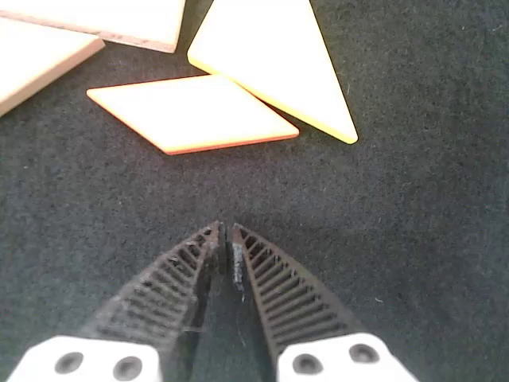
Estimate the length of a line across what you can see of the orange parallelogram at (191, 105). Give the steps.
Physical size: about 2.6 cm
Edges: (188, 77), (197, 150)
Apparent size = sqrt((197 - 188)^2 + (150 - 77)^2) = 74 px
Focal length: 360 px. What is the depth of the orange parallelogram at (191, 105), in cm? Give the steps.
Depth = focal length * physical size / apparent size = 360 * 2.6 / 74 = 12.6 cm
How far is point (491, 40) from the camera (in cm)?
14.6
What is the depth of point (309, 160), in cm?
13.6
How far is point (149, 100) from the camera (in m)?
0.124
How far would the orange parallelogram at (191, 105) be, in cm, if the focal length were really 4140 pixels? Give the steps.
Depth = focal length * physical size / apparent size = 4140 * 2.6 / 74 = 145.5 cm
